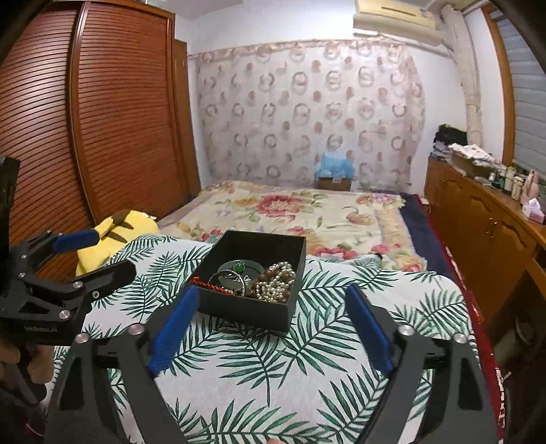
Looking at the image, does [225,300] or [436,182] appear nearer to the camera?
[225,300]

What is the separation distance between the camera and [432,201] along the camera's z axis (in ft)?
5.210

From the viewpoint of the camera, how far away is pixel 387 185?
1860 mm

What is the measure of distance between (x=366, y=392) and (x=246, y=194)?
51.50 inches

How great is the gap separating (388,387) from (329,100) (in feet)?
6.898

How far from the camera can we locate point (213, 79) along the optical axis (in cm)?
180.6

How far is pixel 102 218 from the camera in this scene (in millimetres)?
742

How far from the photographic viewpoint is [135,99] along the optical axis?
0.809 m

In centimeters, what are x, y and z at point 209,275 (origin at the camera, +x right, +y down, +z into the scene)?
(-9.0, 7.5, 28.3)

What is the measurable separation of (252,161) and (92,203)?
168.2 cm

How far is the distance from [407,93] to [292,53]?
3.771 feet

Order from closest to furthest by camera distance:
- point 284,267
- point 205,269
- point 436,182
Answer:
1. point 205,269
2. point 284,267
3. point 436,182

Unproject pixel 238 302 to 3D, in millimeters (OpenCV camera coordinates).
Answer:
(-37, 87, 215)

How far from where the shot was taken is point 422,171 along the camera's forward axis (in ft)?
5.626

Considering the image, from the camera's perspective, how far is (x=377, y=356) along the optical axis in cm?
6.0

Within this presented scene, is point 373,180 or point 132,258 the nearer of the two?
point 132,258

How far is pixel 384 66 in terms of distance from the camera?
1.358 m

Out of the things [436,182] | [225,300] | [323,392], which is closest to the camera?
[323,392]

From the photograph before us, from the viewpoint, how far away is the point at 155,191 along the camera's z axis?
1.093 meters

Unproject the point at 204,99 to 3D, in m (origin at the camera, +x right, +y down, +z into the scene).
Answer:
(-0.740, -1.341, 1.935)

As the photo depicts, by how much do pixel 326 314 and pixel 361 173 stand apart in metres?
1.947

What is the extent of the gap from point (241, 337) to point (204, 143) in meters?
2.335

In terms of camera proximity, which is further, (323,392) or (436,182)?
(436,182)
